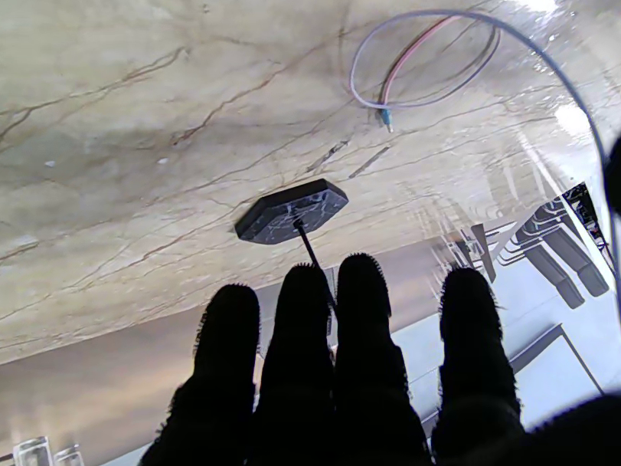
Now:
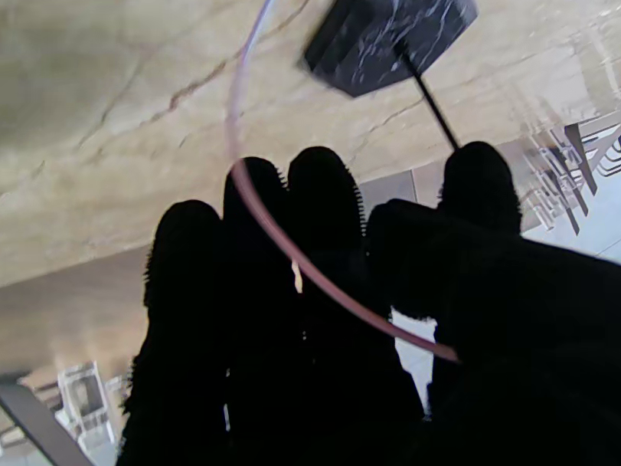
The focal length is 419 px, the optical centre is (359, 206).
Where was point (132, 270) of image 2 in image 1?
[87, 355]
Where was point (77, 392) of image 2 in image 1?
[29, 462]
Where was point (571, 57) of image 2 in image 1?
[439, 200]
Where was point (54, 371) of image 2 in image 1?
[11, 444]
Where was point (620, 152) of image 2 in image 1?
[517, 244]
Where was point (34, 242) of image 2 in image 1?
[19, 339]
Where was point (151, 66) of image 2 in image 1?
[136, 244]
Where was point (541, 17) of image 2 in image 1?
[401, 189]
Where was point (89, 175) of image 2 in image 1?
[77, 297]
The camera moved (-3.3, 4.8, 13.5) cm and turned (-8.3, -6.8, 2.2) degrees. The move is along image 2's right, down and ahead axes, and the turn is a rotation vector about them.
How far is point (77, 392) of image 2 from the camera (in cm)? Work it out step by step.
In image 1: (29, 462)
Lens distortion: too large to triangulate
Depth by eye ≈ 35.8 cm
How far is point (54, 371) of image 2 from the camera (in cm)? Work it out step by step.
In image 1: (11, 444)
Lens distortion: too large to triangulate
Depth by eye ≈ 35.8 cm
